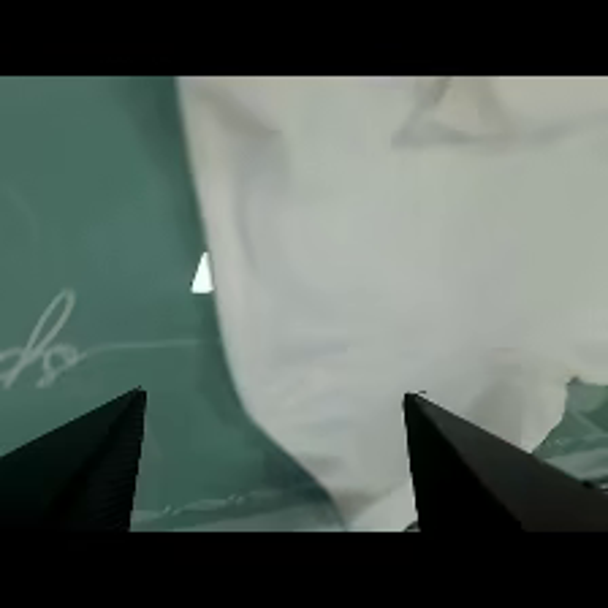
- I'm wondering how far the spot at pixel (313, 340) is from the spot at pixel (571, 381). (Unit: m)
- 0.221 m
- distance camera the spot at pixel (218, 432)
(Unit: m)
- 0.304 m
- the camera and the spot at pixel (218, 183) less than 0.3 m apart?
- yes
